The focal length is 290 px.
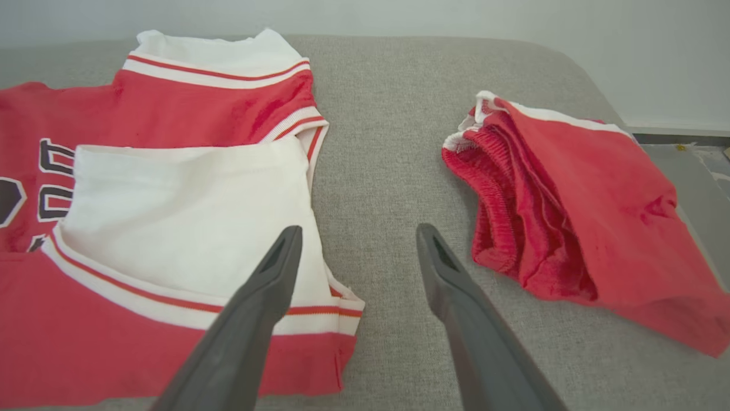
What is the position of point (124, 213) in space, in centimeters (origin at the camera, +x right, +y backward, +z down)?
(-13.2, -15.8, 0.4)

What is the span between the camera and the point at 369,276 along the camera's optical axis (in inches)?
6.71

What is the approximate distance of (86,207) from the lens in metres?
0.15

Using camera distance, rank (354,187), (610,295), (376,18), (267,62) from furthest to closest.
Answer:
(376,18), (267,62), (354,187), (610,295)

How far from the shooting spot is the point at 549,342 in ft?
0.52

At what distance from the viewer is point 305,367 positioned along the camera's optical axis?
0.14 meters

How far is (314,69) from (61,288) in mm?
242

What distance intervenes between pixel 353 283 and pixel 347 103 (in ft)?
0.51

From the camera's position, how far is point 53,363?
127mm

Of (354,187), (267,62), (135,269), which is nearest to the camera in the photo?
(135,269)

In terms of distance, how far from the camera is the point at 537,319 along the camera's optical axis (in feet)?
0.54

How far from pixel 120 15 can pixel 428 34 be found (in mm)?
473

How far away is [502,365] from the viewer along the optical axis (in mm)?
59

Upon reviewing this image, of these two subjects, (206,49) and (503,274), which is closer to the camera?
(503,274)

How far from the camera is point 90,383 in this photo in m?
0.13

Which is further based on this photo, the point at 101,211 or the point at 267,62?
the point at 267,62

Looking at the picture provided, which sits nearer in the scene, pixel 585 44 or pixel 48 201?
pixel 48 201

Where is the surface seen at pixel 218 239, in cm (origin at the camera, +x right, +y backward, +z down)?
(-8.3, -16.4, 1.9)

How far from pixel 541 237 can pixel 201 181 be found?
195mm

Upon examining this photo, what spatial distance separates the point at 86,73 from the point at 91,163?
177mm

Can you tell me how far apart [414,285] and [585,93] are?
0.988ft

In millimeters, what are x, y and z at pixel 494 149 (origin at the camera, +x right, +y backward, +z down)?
(79, -177, -34)

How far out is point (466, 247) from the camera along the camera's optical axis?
0.606 feet
